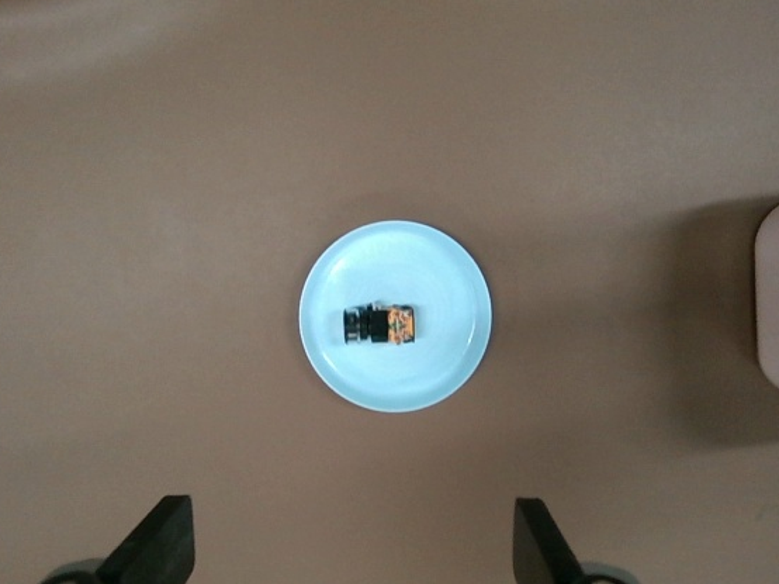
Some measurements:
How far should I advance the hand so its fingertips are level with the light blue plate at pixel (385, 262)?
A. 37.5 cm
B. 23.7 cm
A
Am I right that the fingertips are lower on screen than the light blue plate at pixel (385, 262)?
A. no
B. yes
B
